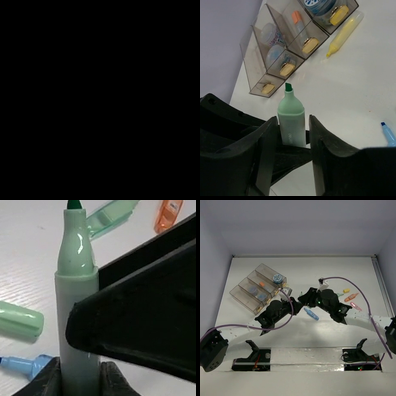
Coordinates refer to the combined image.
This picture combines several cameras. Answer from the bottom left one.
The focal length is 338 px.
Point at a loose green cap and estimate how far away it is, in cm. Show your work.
Position in the image: (18, 319)
Opposite edges: (13, 334), (21, 306)
Apparent size = sqrt((21 - 13)**2 + (334 - 306)**2) = 29 px
True size ~ 2.5 cm
Depth = focal length * true size / apparent size = 338 * 2.5 / 29 = 29.1 cm
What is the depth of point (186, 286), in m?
0.10
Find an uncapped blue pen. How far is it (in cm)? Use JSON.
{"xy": [24, 366], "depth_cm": 27.3}
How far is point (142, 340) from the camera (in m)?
0.10
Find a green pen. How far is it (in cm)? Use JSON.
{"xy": [75, 260], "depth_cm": 10.6}
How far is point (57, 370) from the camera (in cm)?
12.5
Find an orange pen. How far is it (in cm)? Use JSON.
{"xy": [167, 208], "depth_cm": 44.5}
